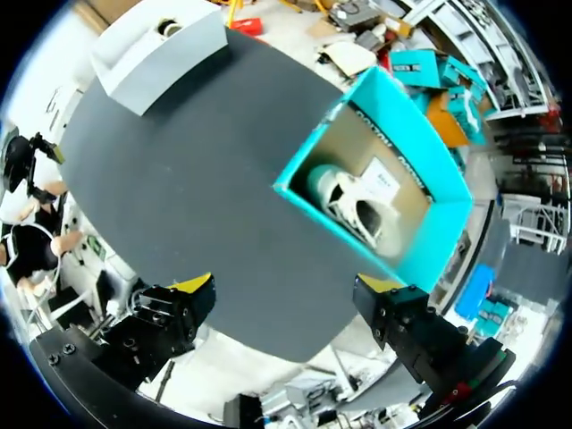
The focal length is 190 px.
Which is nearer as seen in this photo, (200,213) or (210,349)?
(200,213)

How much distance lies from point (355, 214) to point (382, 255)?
14.0 centimetres

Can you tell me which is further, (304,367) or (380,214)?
(304,367)

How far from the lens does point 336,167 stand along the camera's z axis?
1.196 feet

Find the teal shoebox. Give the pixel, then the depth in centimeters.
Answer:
(442,237), 35.0 centimeters

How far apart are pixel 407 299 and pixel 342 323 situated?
484mm

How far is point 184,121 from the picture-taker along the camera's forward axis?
346mm

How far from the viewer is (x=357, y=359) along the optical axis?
1239mm

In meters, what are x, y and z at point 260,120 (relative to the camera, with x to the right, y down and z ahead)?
(-0.055, -0.197, 0.369)

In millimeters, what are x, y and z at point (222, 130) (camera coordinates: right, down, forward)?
(-136, -173, 361)

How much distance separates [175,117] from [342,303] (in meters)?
0.62

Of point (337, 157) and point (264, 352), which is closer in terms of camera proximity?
point (337, 157)

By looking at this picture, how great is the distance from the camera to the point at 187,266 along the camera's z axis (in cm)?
38.0

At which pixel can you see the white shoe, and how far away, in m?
[350,200], 0.325 m

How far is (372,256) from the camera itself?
0.27m

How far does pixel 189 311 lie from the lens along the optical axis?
0.249 ft

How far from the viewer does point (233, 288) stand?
39.9cm

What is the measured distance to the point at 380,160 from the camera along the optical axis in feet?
1.34

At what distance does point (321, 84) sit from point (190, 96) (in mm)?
311
